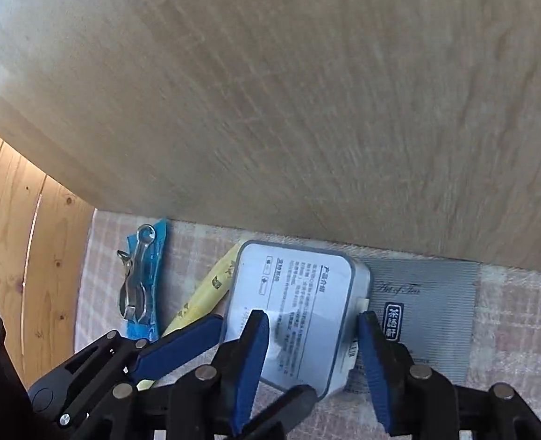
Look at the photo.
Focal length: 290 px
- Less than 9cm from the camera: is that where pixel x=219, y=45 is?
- yes
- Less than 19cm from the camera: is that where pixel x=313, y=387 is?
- yes
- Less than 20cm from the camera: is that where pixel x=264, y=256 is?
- yes
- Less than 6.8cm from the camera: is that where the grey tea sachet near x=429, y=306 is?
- no
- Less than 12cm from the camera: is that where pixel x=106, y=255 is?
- no
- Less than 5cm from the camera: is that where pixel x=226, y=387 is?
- no
